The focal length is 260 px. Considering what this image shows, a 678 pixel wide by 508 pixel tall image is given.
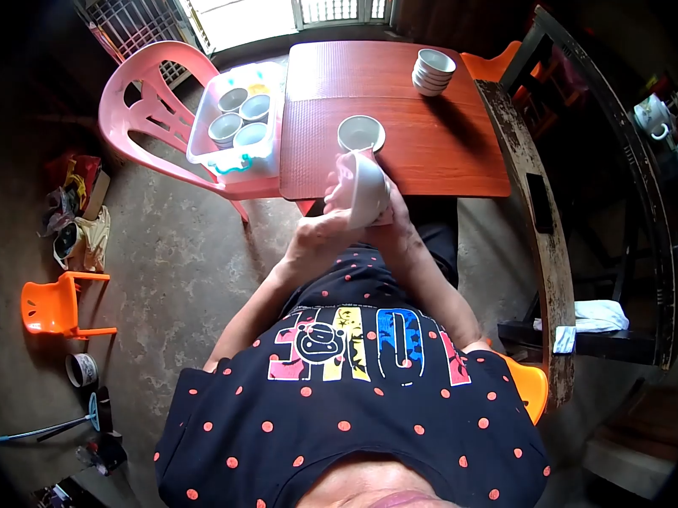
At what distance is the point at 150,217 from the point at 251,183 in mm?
917

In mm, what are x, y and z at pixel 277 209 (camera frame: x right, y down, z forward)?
(-276, -200, 1148)

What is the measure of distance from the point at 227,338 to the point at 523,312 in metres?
1.311

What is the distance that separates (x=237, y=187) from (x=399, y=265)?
0.568m

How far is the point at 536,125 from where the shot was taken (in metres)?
1.131

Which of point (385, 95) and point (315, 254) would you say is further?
point (385, 95)

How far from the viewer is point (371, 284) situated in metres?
0.415

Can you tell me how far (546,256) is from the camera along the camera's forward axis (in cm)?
55.8

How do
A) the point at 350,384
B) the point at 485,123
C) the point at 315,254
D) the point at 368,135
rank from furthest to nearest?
the point at 485,123, the point at 368,135, the point at 315,254, the point at 350,384

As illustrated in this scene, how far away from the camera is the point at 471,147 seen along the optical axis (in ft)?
1.871

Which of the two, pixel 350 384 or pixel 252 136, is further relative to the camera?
pixel 252 136

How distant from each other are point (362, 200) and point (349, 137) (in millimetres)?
296

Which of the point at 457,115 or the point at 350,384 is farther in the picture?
the point at 457,115

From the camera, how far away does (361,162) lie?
0.284m

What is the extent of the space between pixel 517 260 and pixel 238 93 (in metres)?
1.377

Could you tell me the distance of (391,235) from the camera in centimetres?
34.5

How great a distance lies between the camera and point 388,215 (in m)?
0.328

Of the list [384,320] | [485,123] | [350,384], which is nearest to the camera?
[350,384]

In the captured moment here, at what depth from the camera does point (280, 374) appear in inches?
8.83

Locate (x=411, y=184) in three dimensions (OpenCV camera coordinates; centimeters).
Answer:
(16.6, -15.9, 56.8)

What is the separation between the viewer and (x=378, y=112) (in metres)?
0.591

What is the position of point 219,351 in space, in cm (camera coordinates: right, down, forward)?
(-19.1, 15.5, 36.4)

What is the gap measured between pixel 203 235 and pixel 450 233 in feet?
3.473
